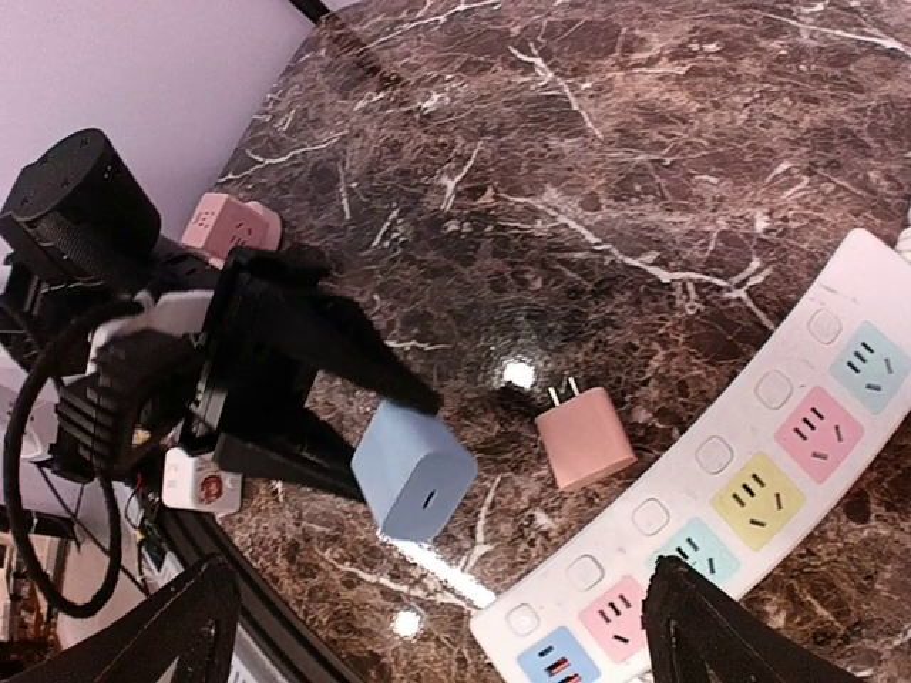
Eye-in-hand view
**Is it more than 56 centimeters in a straight line from the gripper's fingertips to the pink plug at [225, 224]?**
no

**in terms of distance from the camera, is the white power strip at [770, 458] farther or closer than the pink plug?**
closer

**If someone slid the pink plug over to the white power strip, would it travel up or down in the frame?**
down

**Toward which side of the photo does the white power strip have to be moved to sit in line with the gripper?**
left

